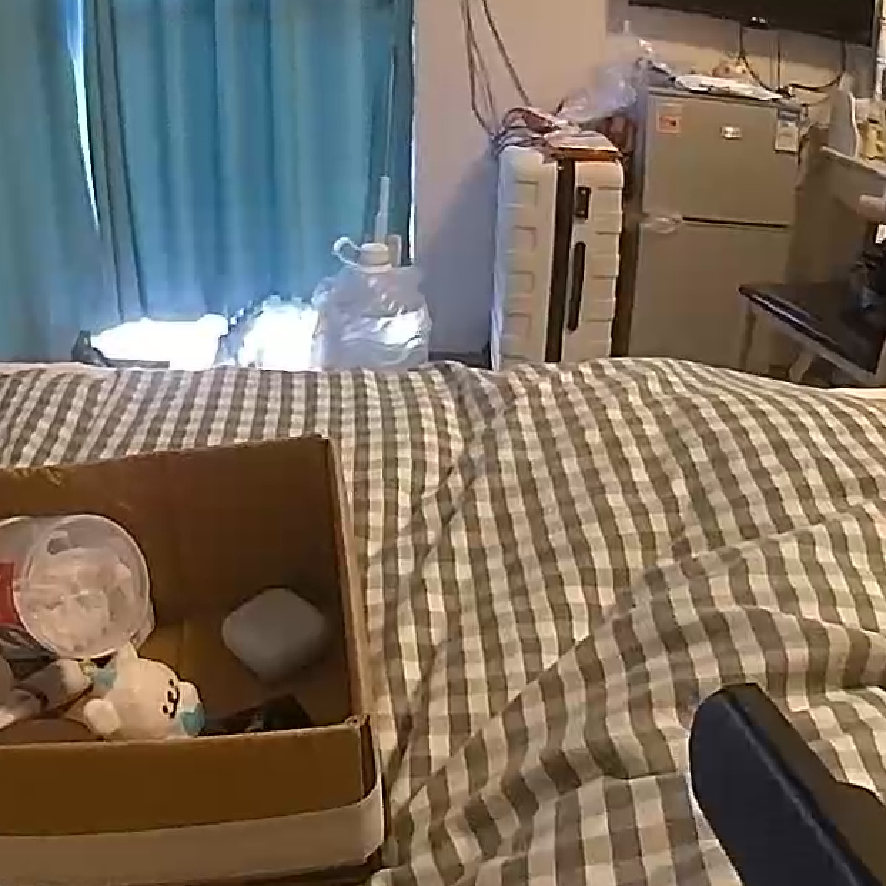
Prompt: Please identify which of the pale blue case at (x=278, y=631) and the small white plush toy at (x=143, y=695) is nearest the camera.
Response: I'd say the small white plush toy.

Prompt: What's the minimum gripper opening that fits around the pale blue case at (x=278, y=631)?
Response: Just about 4.8 centimetres.

